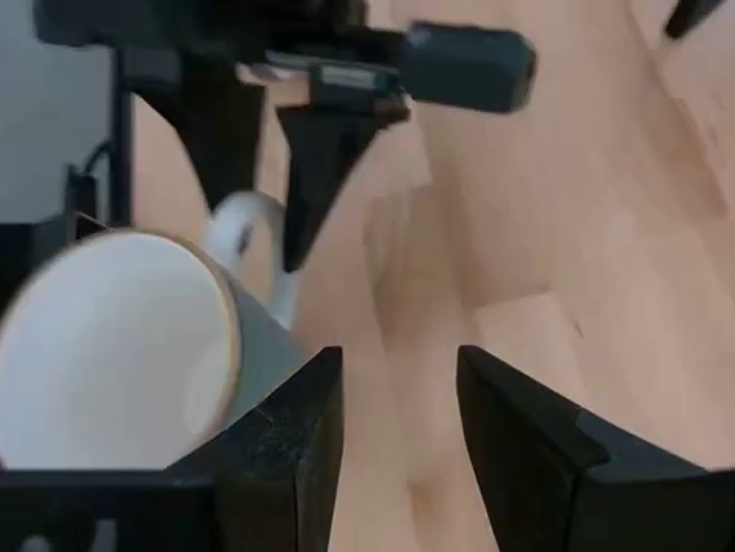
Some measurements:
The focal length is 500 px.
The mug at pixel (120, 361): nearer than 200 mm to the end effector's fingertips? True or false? true
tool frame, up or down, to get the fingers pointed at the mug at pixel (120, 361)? down
